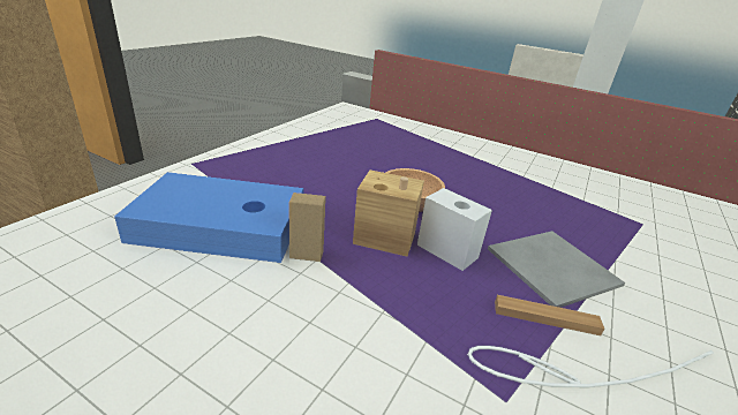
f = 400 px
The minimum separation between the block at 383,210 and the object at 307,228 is 4 centimeters.
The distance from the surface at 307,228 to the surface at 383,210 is 9 centimeters.
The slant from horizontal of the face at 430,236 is 90°.
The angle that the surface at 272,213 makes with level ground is 0°.
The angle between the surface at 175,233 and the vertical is 0°.
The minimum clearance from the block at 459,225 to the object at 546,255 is 2 centimeters.
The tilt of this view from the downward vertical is 60°.
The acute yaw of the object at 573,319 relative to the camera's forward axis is 81°.
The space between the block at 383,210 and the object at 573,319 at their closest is 11 centimeters.
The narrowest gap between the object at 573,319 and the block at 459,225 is 5 centimeters.
